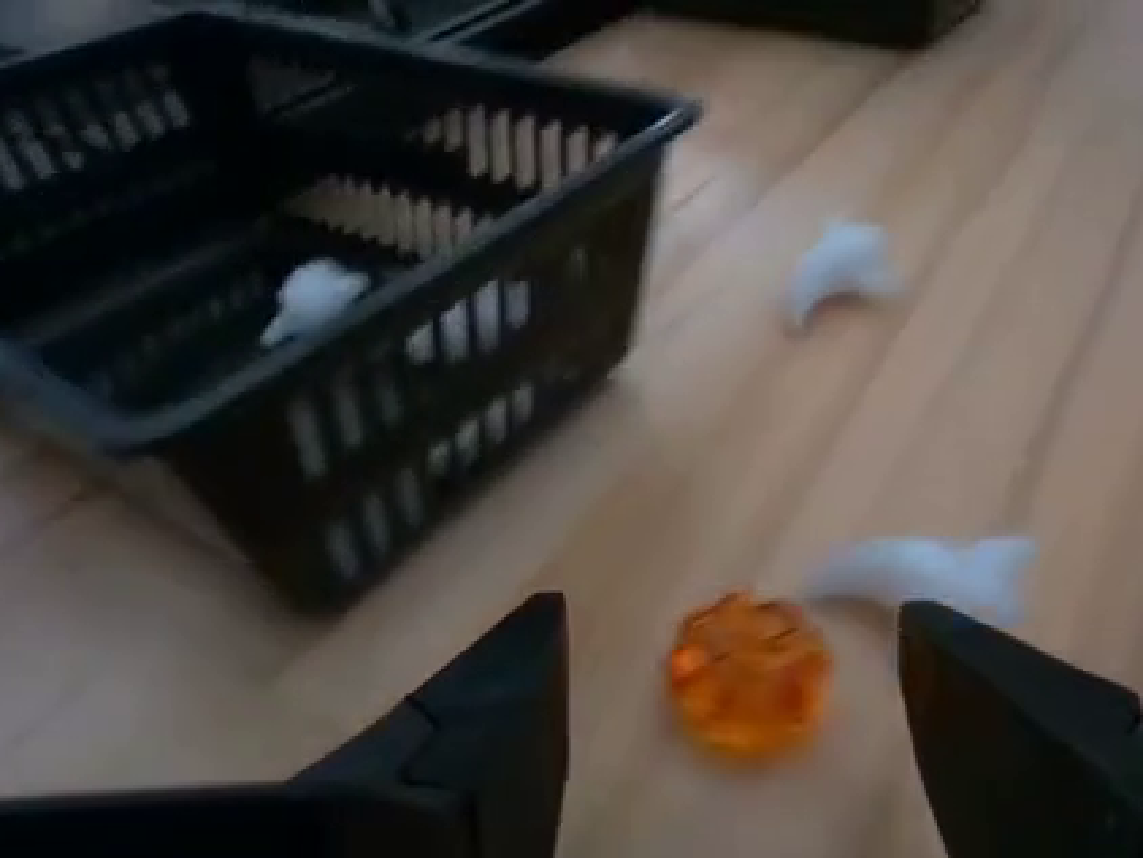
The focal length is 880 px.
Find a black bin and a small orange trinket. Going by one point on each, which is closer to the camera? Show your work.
Black bin: pixel (88, 193), depth ≈ 20.8 cm
Small orange trinket: pixel (751, 659), depth ≈ 12.4 cm
Compare the depths: 12.4 < 20.8
Answer: small orange trinket
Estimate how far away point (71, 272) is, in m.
0.209
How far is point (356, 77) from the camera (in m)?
0.196
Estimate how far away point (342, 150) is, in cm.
20.9
